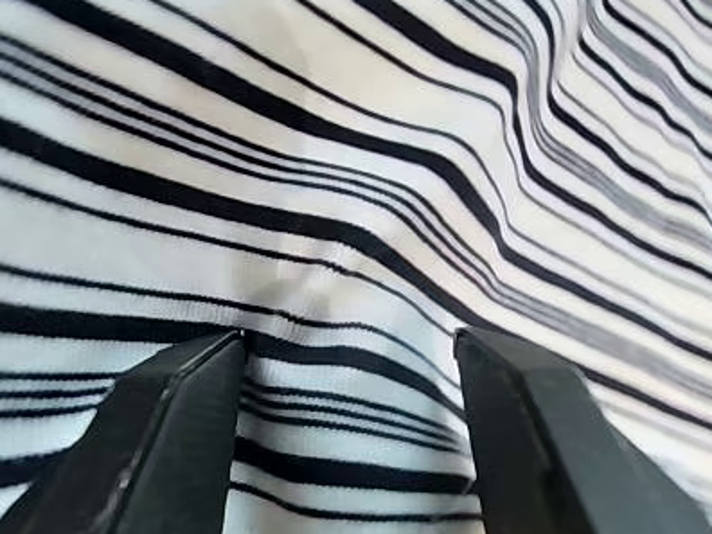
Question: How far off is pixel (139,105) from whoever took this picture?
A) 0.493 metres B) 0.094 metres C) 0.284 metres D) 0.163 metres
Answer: B

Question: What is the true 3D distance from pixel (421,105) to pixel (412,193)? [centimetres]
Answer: 1.9 centimetres.

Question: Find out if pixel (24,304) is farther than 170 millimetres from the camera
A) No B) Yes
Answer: A

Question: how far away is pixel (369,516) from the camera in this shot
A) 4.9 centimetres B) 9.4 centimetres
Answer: B

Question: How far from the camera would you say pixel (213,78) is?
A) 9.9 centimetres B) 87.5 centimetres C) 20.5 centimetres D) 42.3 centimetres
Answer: A

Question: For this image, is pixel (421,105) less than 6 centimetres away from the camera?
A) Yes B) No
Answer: B

